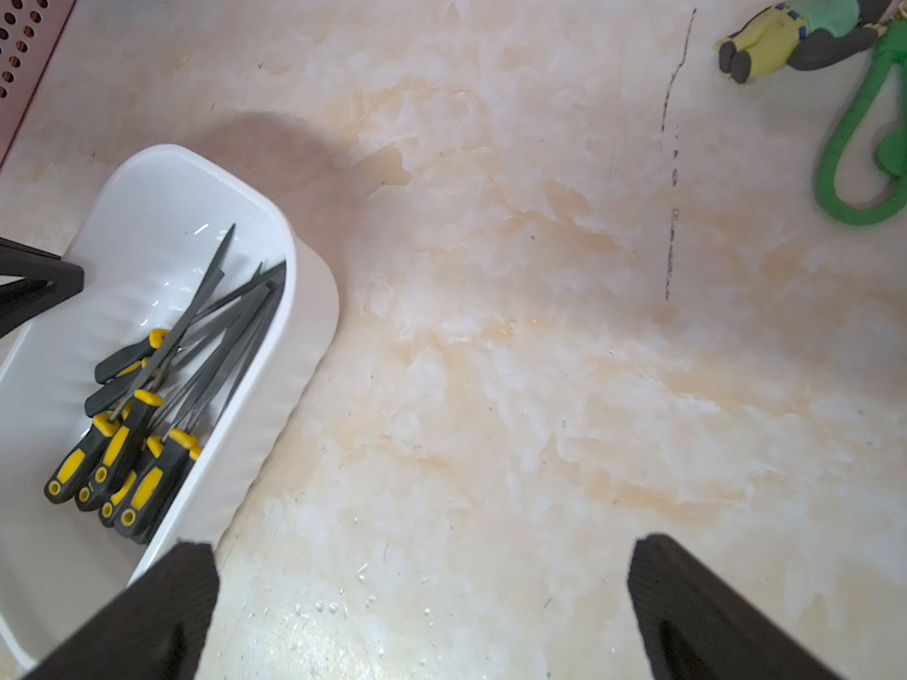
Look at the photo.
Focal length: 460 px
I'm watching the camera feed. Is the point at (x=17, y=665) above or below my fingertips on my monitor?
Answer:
Below.
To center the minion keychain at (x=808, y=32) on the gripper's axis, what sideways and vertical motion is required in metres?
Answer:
Right: 0.168 meters, up: 0.102 meters.
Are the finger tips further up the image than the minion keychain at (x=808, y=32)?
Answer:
No.
